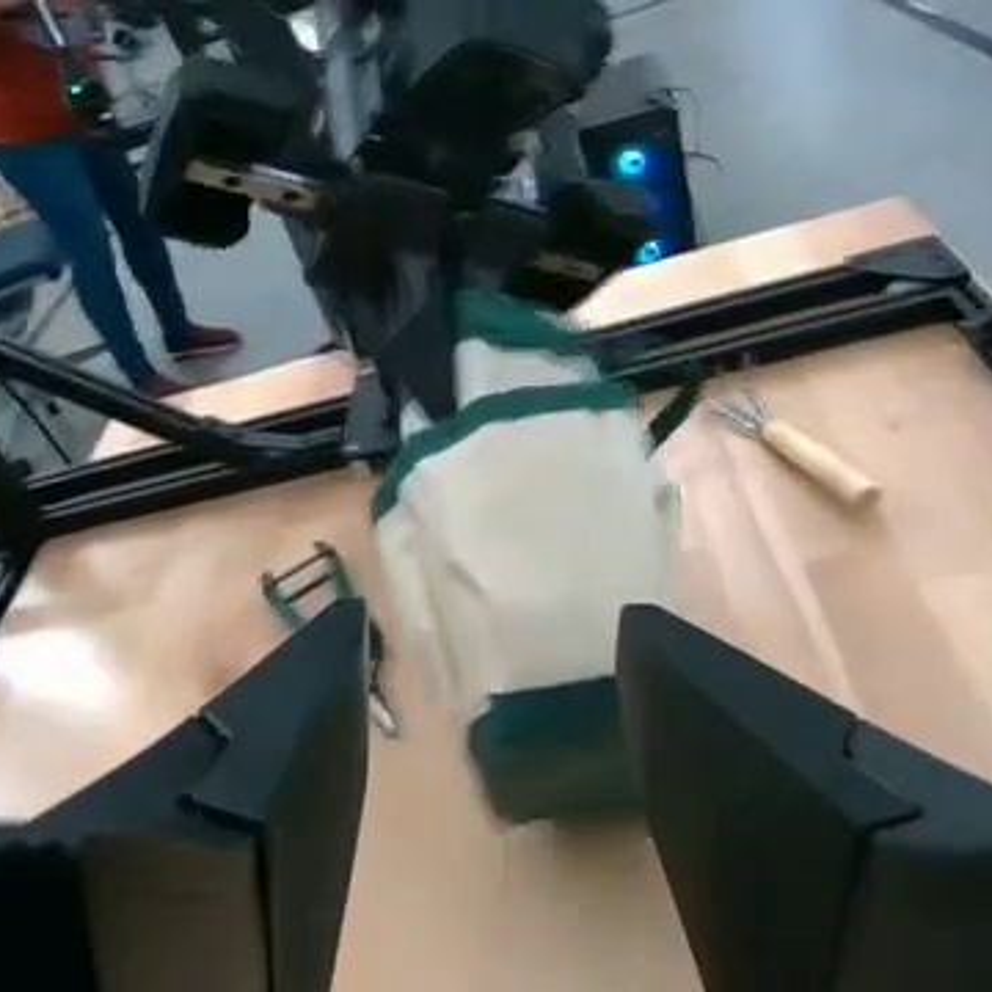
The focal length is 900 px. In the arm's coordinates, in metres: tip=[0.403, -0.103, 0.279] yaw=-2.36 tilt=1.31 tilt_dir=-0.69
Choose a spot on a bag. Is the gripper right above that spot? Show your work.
Bag: pixel (522, 524)
Where the gripper would land: below the image
Gap right in the image ≈ -0.011 m
Gap up in the image ≈ 0.135 m
Image right, in the arm's axes = (cos(yaw), sin(yaw)) = (cos(-2.36), sin(-2.36)) = (-0.710, -0.704)
Image up, in the arm's axes = (-sin(yaw), cos(yaw)) = (0.704, -0.710)
Move = gap right · image right + gap up · image up = -0.011 · (-0.710, -0.704) + 0.135 · (0.704, -0.710) = (0.103, -0.088) m
Goal = tip + move = (0.403, -0.103) + (0.103, -0.088) = (0.506, -0.191) m
Distance to move = √(0.103² + (-0.088)²) = 0.135 m
Lined up (within 0.02 m)? 0.135 ≥ 0.02, so no
